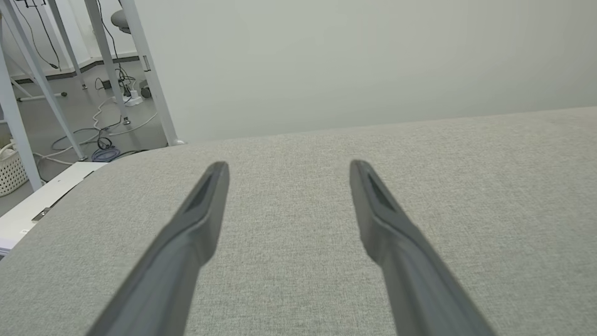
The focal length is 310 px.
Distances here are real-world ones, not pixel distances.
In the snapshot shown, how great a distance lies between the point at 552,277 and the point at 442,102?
0.53m

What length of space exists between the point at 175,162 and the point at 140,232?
0.464 ft

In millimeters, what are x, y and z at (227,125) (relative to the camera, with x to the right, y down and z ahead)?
(-173, -104, 733)

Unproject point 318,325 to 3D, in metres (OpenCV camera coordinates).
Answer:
(0.013, 0.109, 0.219)

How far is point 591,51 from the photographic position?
0.62 metres

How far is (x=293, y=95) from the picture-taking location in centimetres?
68.5

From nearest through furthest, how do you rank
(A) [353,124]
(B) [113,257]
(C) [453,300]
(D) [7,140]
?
(C) [453,300] < (B) [113,257] < (A) [353,124] < (D) [7,140]

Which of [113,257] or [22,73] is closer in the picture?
[113,257]

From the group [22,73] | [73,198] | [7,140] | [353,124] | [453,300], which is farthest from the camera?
[22,73]

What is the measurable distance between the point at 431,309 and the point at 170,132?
30.51 inches

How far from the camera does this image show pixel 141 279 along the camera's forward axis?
61mm

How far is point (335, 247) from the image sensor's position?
270 millimetres

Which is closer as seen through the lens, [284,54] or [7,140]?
[284,54]

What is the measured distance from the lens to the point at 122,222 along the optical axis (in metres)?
0.33

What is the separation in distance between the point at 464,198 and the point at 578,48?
58.6cm

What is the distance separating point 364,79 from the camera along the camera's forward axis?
66.2cm

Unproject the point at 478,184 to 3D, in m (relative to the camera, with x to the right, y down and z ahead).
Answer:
(0.180, 0.017, 0.319)

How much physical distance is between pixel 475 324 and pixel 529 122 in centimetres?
48.5

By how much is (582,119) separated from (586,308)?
34.2cm

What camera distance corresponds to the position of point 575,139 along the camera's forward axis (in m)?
0.38

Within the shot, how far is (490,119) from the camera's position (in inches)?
18.14

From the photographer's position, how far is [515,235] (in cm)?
26.4

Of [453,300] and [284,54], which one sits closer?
[453,300]
